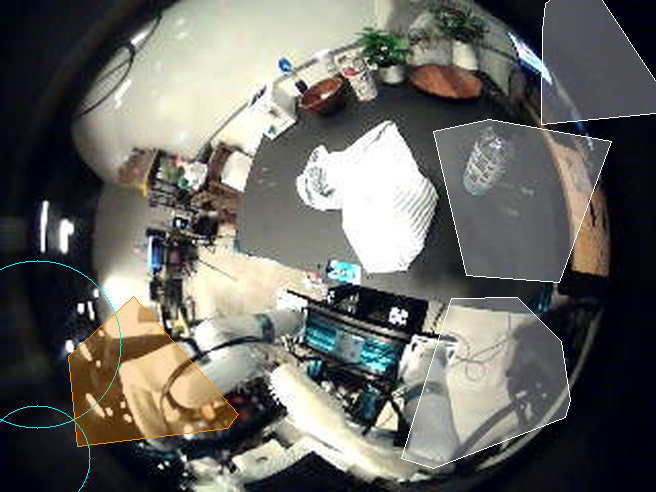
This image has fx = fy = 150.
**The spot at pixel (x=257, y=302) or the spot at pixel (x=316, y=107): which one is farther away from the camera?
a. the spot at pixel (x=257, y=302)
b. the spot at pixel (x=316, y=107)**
a

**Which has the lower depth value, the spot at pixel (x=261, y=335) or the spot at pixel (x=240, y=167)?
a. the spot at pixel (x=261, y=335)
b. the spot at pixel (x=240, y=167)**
a

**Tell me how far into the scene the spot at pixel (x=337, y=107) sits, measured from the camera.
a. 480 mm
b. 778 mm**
a

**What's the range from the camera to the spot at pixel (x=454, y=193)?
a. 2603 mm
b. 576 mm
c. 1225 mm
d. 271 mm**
d

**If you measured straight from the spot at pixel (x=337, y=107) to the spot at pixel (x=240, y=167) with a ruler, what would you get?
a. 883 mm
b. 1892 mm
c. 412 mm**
a

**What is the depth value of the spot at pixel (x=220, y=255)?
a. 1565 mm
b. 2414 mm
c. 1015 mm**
b

